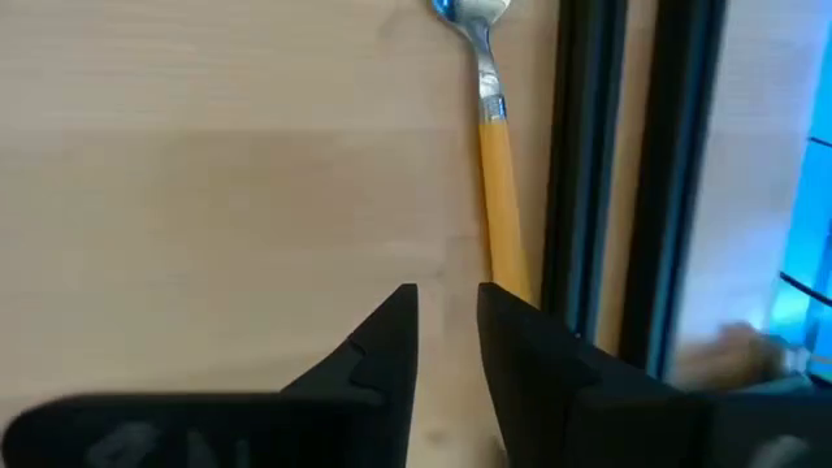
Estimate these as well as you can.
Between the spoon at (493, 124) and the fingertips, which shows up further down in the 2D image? The fingertips.
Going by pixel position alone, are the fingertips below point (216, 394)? No.
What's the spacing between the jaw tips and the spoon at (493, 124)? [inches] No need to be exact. 4 inches.
